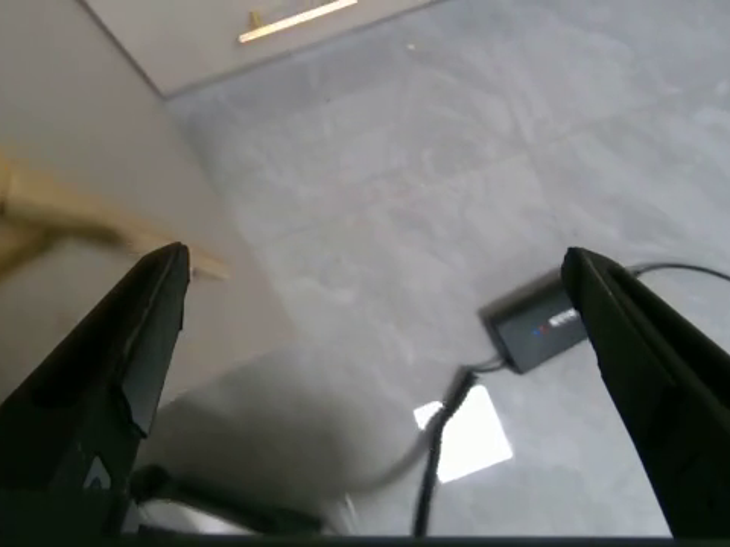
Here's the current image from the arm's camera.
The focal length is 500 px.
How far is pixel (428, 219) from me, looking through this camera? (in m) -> Approximately 0.809 m.
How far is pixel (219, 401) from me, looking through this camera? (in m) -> Approximately 0.771 m.
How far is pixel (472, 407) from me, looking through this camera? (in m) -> Approximately 0.800 m.
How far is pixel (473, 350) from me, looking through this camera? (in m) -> Approximately 0.804 m.
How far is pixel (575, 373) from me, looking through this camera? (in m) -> Approximately 0.807 m.
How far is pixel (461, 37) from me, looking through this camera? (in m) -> Approximately 0.844 m.
